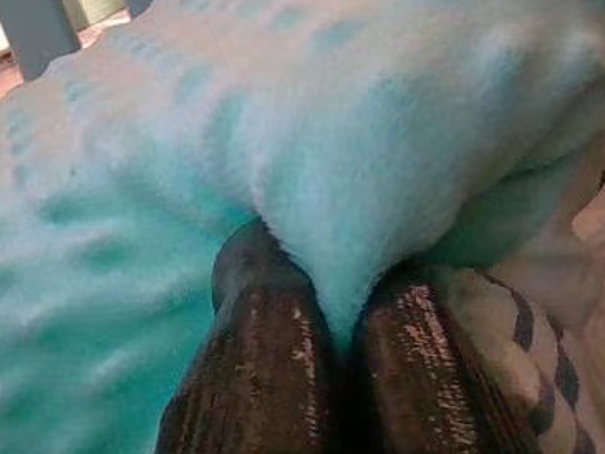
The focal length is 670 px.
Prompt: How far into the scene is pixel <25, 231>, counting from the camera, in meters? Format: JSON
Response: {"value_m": 0.119}

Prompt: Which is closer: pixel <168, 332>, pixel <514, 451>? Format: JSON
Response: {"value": "pixel <514, 451>"}

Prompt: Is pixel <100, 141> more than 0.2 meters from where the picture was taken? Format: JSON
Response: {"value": false}

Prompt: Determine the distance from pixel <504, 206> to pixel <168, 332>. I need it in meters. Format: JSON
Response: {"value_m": 0.055}

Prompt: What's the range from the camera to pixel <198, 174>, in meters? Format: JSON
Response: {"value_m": 0.100}

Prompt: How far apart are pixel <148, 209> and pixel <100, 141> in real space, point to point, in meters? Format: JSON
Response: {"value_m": 0.019}

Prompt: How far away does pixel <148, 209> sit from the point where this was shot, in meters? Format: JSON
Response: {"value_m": 0.109}

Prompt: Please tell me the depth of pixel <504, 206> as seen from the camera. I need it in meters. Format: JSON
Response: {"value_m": 0.100}

